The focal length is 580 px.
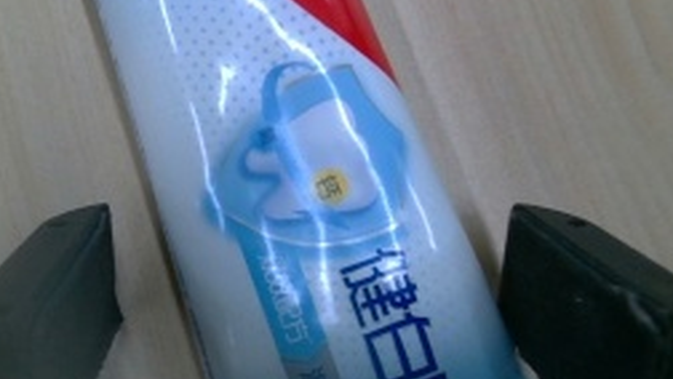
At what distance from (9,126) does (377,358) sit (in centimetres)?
8.0

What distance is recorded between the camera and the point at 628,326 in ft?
0.233

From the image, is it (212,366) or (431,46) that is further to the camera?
(431,46)

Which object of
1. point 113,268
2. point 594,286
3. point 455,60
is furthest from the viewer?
point 455,60

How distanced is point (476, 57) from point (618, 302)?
0.062 m

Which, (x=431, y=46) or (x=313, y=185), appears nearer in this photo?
(x=313, y=185)

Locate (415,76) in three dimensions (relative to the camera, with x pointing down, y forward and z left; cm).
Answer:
(-2.2, 11.8, -1.5)

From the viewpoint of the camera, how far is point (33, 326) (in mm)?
60

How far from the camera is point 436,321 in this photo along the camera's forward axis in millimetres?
93

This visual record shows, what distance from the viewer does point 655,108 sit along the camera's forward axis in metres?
0.125

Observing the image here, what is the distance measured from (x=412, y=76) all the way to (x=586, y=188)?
0.040 m

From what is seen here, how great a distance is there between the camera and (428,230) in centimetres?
9.3

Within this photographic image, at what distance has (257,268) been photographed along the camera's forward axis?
0.289 feet

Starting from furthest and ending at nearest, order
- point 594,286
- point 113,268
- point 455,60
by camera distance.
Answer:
point 455,60
point 113,268
point 594,286

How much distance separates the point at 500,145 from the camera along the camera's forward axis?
0.391ft

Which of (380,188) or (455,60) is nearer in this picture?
(380,188)

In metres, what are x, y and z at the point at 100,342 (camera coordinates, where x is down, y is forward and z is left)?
(0.022, 0.079, 0.034)

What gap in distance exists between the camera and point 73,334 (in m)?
0.070

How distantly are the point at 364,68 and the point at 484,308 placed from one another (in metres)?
0.040

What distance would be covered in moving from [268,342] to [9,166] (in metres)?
0.061

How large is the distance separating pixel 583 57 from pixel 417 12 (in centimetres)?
3.4

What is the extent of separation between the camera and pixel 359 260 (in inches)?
3.53

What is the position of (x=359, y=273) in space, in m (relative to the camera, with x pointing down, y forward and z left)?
(0.013, 0.090, -0.003)
